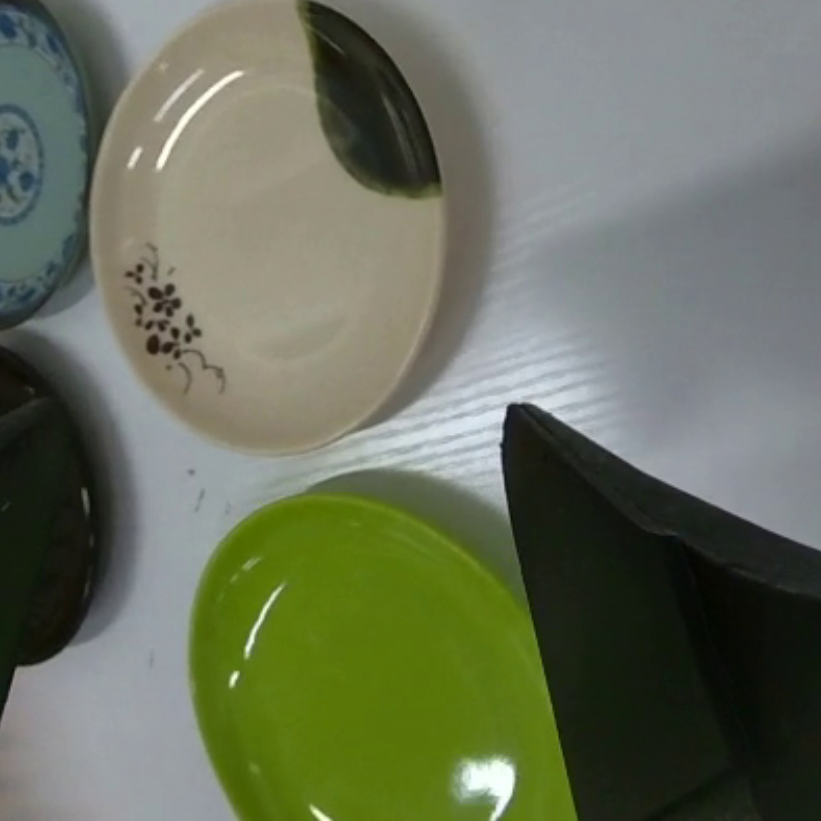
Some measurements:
Left or right of the claw is the lime plate at column 367, row 676? It's right for the lime plate at column 367, row 676.
How far off is the lime plate at column 367, row 676 from whoever took this picture? Answer in centimetres. It's 26.8 cm away.
Would you say the cream plate at column 269, row 201 is less than 30 cm from the gripper's fingertips? Yes
